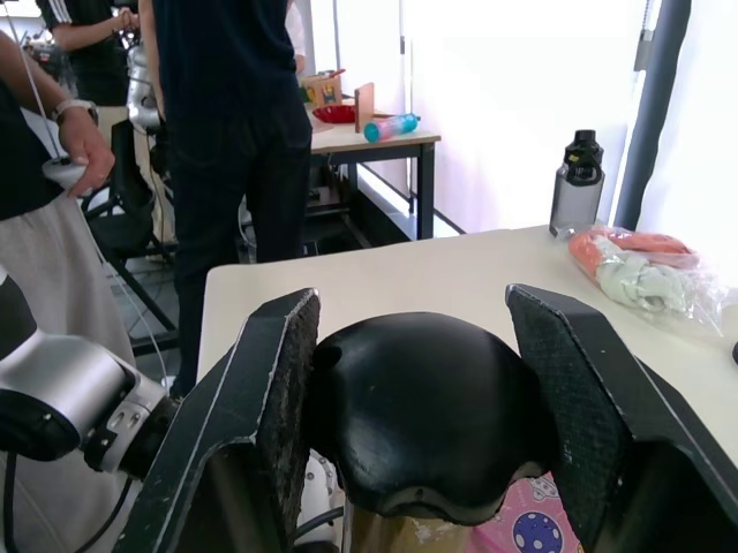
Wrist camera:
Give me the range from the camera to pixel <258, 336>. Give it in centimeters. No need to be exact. Looks like 7 cm.
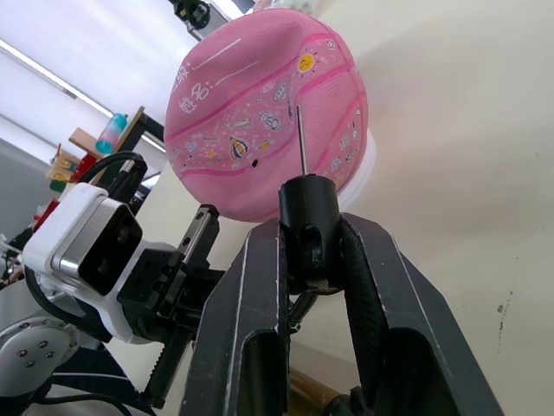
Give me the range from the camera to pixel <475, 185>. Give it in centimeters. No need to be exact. Looks like 20 cm.
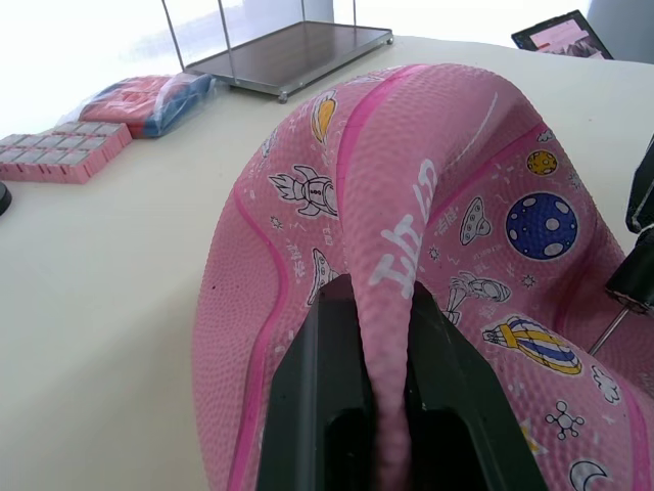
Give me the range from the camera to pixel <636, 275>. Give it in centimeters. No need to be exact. Looks like 13 cm.
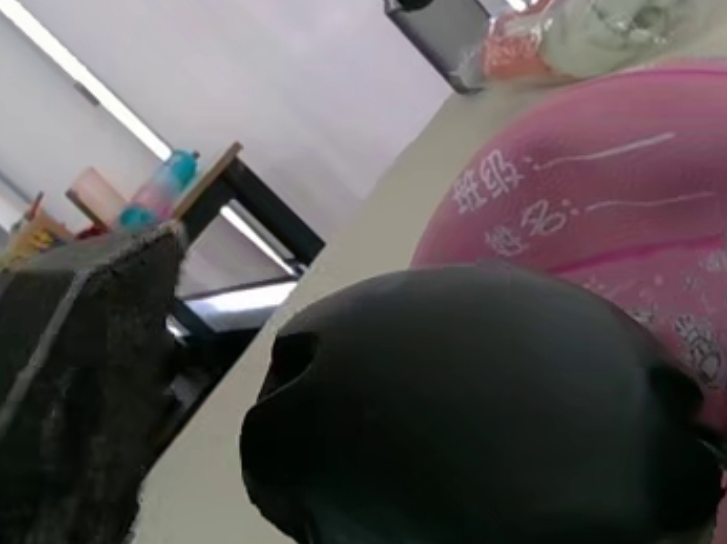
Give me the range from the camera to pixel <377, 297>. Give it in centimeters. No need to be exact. Looks like 9 cm.
